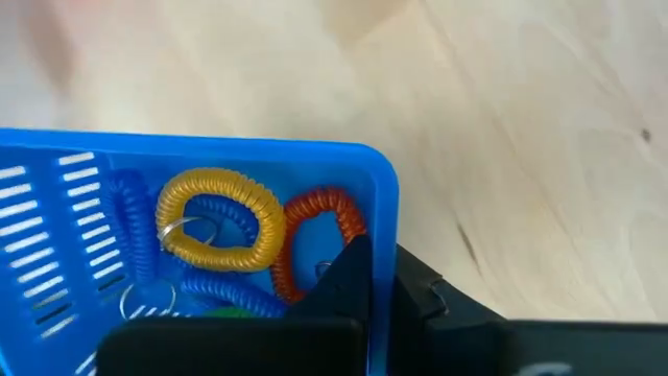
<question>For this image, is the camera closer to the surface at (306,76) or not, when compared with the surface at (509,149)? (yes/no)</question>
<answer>No.</answer>
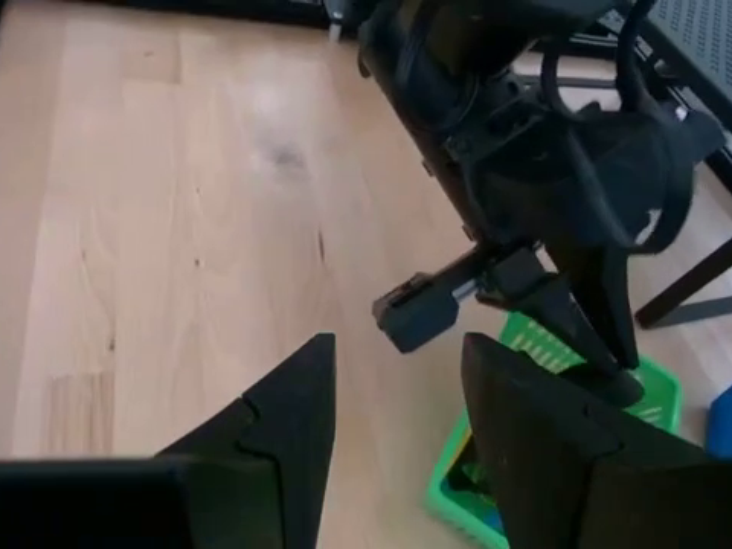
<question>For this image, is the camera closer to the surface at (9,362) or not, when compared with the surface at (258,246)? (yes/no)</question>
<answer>Yes.</answer>
